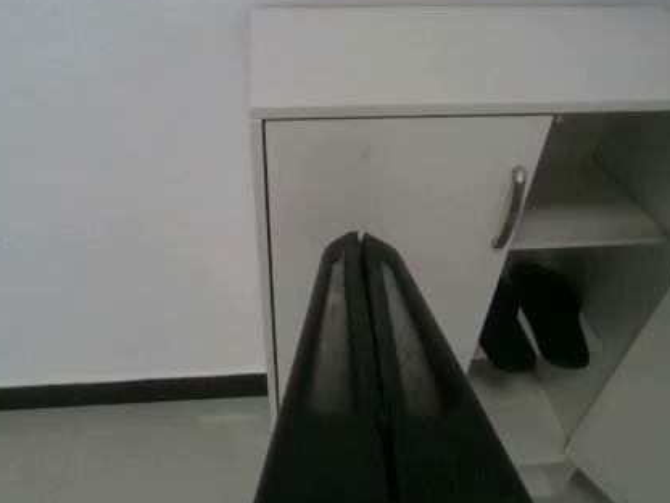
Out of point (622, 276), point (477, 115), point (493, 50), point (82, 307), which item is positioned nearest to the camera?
point (477, 115)

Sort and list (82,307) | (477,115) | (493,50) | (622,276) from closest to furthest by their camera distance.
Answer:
(477,115) → (493,50) → (622,276) → (82,307)

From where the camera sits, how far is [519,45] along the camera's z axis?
1.825 feet

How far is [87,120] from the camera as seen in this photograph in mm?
722

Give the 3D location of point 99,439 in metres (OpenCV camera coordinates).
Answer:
(-0.481, 0.382, 1.041)

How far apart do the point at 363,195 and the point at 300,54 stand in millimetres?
154

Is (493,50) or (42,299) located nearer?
(493,50)

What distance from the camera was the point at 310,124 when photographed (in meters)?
0.429

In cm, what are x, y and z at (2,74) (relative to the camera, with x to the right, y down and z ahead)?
(-42.8, -22.7, 67.1)

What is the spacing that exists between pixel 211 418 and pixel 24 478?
1.210 ft

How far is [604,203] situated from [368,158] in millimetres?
451

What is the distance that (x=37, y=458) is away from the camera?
100.5cm

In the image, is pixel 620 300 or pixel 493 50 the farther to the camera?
pixel 620 300

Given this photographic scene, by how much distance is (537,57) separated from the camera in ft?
1.760

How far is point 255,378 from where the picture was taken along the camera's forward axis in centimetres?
110.2

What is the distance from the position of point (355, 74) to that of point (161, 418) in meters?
0.875

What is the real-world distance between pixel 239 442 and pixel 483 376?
1.669 ft

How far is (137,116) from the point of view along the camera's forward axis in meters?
0.726

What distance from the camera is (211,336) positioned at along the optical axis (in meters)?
1.020

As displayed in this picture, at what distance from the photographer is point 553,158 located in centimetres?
84.0

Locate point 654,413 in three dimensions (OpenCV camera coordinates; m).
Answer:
(0.455, 0.231, 0.755)

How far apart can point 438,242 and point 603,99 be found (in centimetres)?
19.2

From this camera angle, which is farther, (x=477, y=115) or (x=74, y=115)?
(x=74, y=115)
